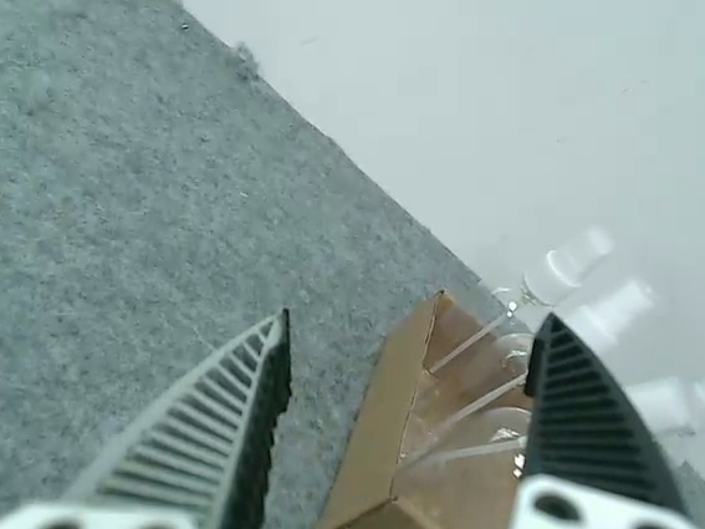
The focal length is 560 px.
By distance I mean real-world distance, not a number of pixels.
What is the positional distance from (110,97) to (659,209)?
1.298ft

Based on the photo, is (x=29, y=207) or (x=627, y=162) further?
(x=627, y=162)

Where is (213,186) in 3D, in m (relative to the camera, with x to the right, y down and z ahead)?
(-0.084, -0.047, 0.340)

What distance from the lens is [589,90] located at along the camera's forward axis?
40.5 cm

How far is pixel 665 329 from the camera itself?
0.474m

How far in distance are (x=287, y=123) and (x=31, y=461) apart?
323 millimetres

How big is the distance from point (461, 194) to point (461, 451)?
290mm

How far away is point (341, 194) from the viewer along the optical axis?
432mm

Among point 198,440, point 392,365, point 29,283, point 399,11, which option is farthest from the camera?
point 399,11

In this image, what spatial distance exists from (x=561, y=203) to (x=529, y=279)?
0.202m

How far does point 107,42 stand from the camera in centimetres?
36.6

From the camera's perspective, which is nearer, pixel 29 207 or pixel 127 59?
pixel 29 207

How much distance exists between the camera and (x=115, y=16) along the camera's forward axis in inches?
15.45

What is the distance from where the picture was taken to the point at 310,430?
267 millimetres

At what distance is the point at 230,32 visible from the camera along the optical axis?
45.9 centimetres

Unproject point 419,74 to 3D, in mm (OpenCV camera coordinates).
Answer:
(52, -147, 433)

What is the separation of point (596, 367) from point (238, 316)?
0.204 metres

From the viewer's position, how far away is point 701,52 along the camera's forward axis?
37.5 cm

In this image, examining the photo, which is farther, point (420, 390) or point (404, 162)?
point (404, 162)

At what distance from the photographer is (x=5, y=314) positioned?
0.695 ft

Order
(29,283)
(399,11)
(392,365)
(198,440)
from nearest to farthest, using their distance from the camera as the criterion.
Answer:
(198,440) < (29,283) < (392,365) < (399,11)

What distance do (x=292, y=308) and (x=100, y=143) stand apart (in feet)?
0.446

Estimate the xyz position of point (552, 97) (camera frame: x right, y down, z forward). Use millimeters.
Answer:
(148, -124, 415)
